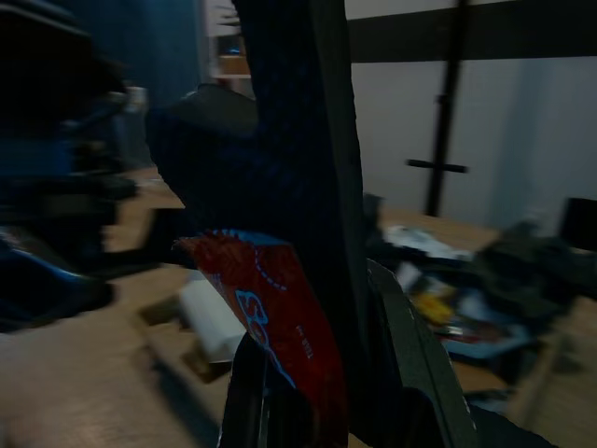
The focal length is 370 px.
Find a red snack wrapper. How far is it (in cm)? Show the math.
Position in the image: (254, 268)
Edge pixels: (225, 230), (347, 410)
Size in pixels = sqrt((347 - 225)^2 + (410 - 230)^2) = 217 px
Actual size: about 4.1 cm
Distance = focal length * actual size / size in pixels = 370 * 4.1 / 217 = 7.0 cm
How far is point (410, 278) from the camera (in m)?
0.337
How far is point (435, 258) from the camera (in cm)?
36.6
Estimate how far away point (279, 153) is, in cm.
6.3
